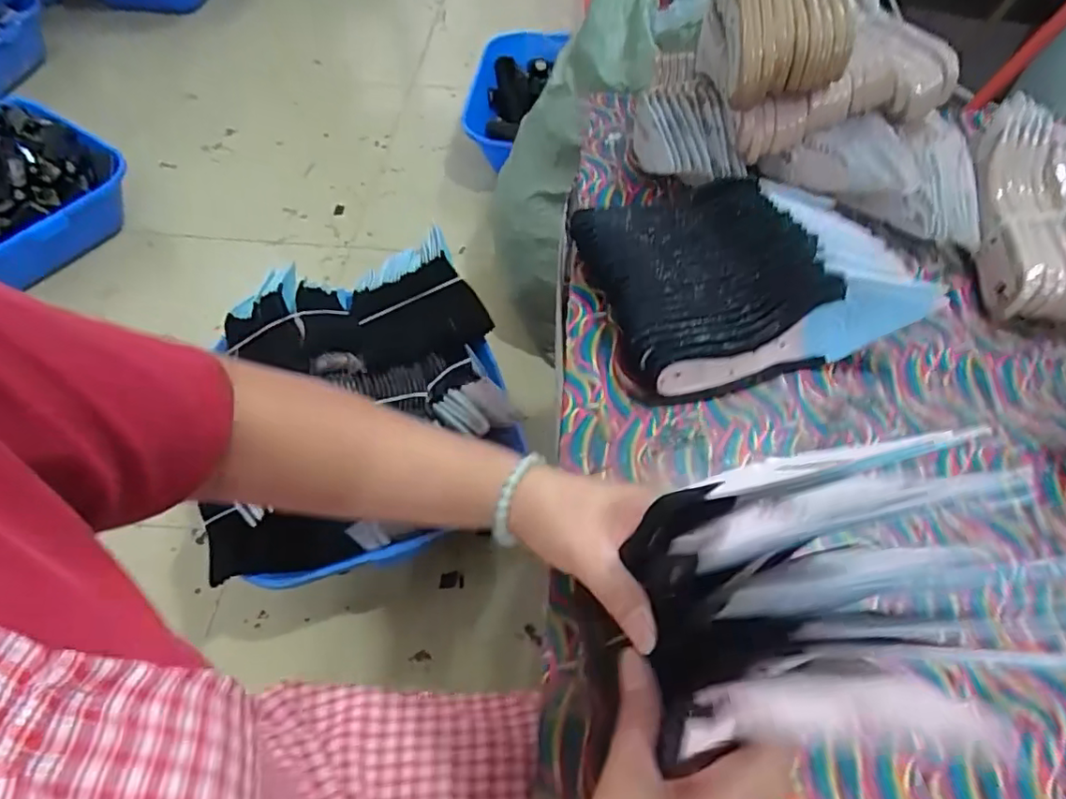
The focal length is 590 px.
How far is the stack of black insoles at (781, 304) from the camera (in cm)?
52.2
